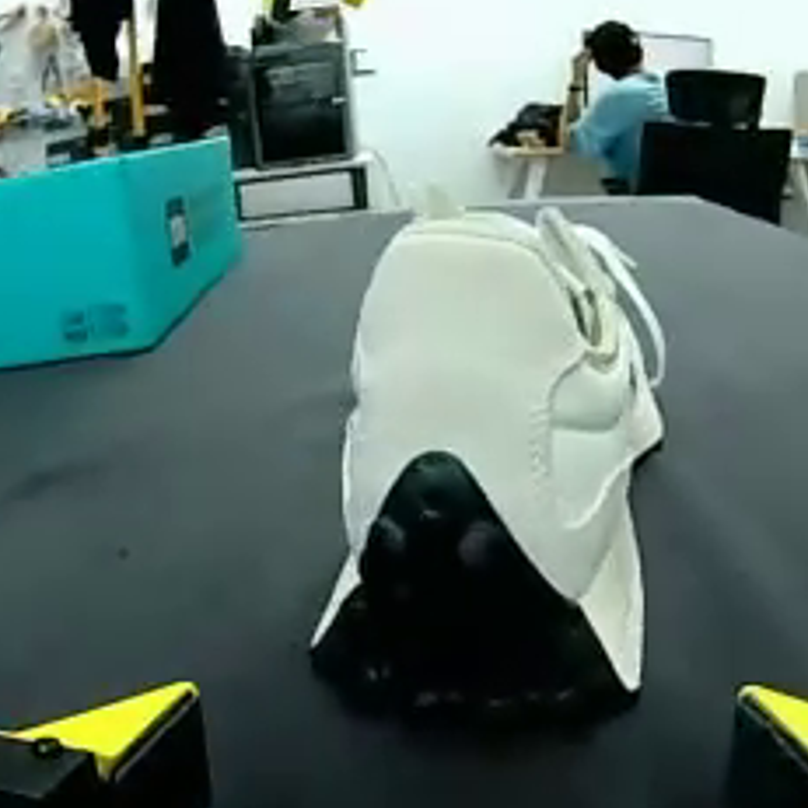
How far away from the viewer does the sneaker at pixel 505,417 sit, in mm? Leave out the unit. 149
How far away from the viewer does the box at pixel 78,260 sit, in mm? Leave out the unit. 457
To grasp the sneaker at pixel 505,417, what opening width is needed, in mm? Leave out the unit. 69
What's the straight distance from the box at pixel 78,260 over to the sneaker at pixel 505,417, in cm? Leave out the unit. 43.3
